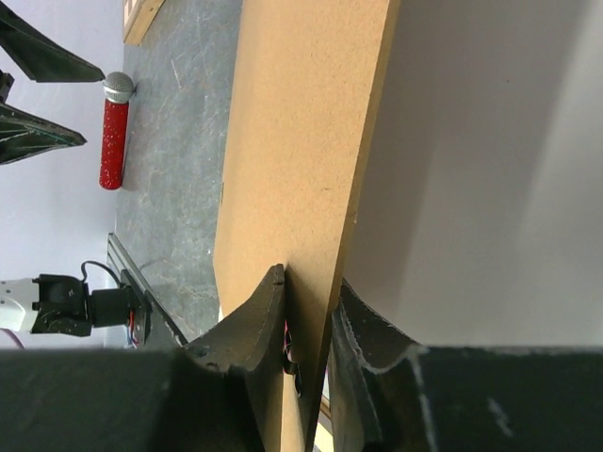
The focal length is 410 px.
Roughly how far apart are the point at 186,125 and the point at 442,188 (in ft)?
1.256

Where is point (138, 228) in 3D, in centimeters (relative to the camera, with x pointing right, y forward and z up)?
(-28.4, 71.3, -0.4)

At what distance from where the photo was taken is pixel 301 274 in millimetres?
128

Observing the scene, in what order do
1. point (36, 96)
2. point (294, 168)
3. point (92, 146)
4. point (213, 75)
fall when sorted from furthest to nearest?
1. point (92, 146)
2. point (36, 96)
3. point (213, 75)
4. point (294, 168)

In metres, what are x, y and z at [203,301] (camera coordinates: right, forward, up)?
(-0.106, 0.445, -0.083)

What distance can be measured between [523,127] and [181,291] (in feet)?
1.443

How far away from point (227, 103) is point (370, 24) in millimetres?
313

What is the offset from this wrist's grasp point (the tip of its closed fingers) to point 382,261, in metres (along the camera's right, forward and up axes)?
(0.042, 0.071, -0.002)

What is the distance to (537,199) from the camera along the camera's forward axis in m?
0.153

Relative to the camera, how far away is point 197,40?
0.466 meters

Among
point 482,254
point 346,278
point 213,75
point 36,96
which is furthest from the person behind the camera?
point 36,96

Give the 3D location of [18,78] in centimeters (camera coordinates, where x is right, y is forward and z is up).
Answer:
(-54.1, 78.5, 28.2)

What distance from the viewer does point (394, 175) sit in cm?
21.4

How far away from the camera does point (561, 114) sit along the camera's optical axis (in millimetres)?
146

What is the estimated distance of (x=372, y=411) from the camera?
0.054 m

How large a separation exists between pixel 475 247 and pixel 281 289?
0.099 m

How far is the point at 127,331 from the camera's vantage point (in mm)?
741

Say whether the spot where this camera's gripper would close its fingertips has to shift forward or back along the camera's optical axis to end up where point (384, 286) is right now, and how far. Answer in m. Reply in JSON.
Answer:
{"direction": "forward", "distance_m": 0.069}

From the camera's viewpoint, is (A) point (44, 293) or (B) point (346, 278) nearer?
(B) point (346, 278)

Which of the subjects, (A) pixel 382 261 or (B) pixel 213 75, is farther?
(B) pixel 213 75

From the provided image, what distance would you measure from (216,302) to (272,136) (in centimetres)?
26.9

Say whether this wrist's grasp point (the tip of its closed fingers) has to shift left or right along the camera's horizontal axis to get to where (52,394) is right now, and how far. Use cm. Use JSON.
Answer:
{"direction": "left", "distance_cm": 2.2}

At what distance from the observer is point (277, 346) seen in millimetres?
85

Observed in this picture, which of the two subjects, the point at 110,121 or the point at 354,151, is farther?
the point at 110,121

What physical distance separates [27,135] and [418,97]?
1.070ft

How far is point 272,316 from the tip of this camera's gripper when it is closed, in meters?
0.054

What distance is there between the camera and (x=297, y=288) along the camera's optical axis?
0.130m
